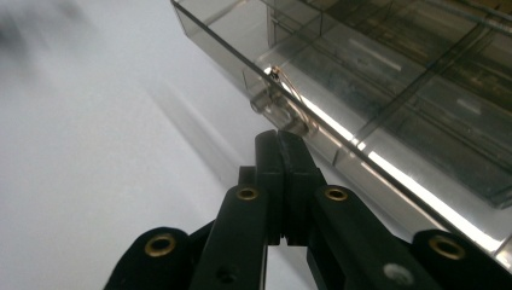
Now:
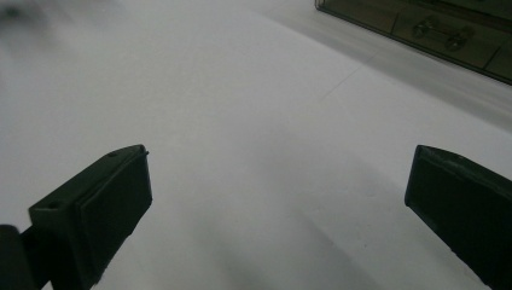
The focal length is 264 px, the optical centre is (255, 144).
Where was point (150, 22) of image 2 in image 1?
[119, 53]
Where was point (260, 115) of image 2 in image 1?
[199, 170]
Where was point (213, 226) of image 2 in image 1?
hidden
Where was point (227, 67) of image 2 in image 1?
[181, 114]
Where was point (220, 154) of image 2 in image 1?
[160, 208]
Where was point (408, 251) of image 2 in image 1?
out of view
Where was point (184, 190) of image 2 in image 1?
[127, 241]
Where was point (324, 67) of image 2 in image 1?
[265, 120]
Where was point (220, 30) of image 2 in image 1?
[181, 69]
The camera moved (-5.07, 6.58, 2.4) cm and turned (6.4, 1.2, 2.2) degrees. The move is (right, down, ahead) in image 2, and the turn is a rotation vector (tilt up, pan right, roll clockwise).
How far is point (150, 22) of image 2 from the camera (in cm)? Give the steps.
Match in image 1: (119, 53)
Lens distortion: small
With the camera's turn undone = (119, 53) rotated by (-6.4, -1.2, -2.2) degrees = (113, 89)
Parallax in y = 89 − 22 = 67 px
Pixels from centre = 89 − 144 = -55 px
Depth = (focal length × move down − pixels from centre × move ahead) / parallax = (264 × 6.58 − (-55) × 2.4) / 67 = (1737.12 − (-132)) / 67 = 1869.12 / 67 = 27.9 cm
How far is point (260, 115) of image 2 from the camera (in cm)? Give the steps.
Match in image 1: (199, 170)
Lens distortion: small
With the camera's turn undone = (199, 170) rotated by (-6.4, -1.2, -2.2) degrees = (194, 203)
Parallax in y = 203 − 115 = 88 px
Pixels from centre = 203 − 144 = 59 px
Depth = (focal length × move down − pixels from centre × move ahead) / parallax = (264 × 6.58 − 59 × 2.4) / 88 = (1737.12 − 141.6) / 88 = 1595.52 / 88 = 18.1 cm
